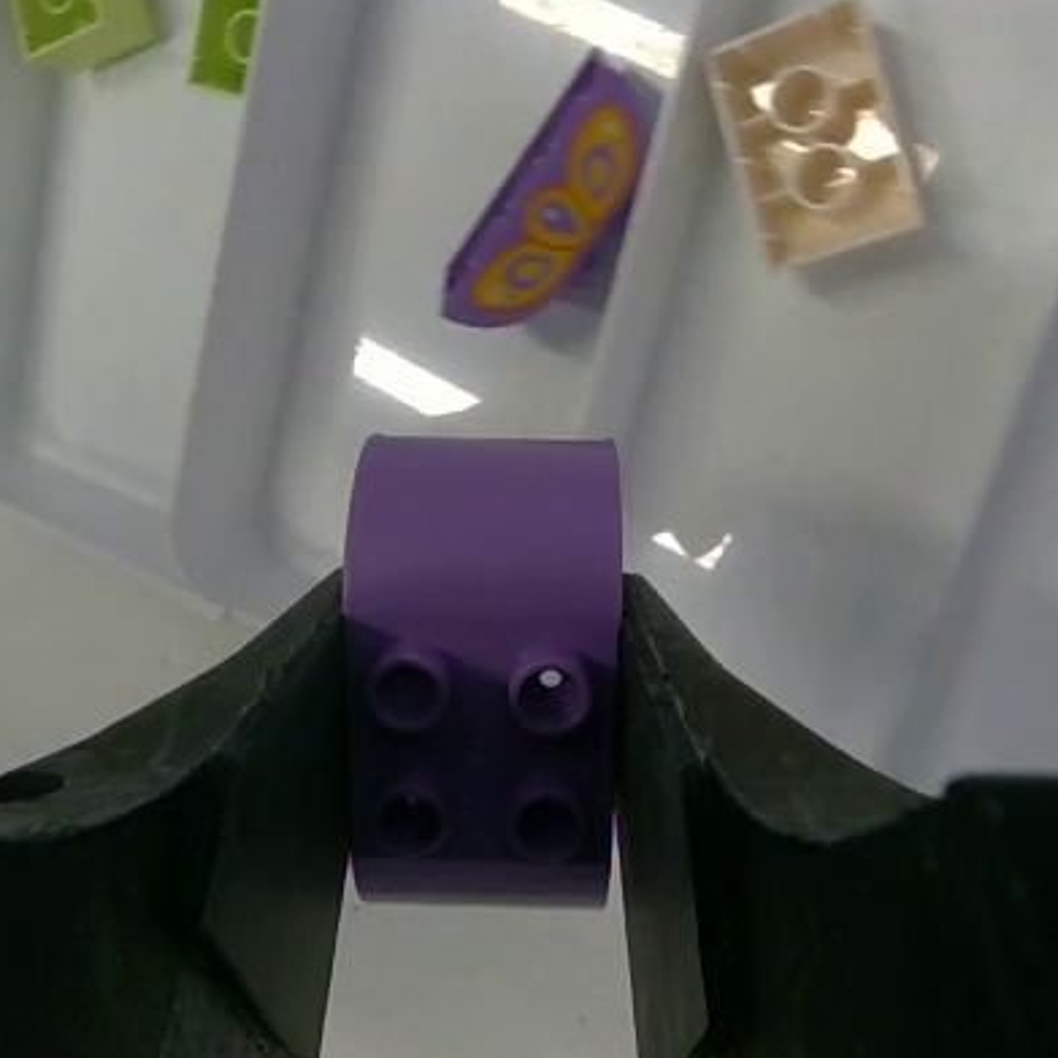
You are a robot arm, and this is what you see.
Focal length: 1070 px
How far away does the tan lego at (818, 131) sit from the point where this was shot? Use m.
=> 0.209
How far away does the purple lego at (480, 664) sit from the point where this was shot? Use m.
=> 0.124
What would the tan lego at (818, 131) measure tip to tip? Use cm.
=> 4.7
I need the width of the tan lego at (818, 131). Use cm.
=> 3.1
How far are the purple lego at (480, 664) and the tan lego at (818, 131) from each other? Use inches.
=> 5.5
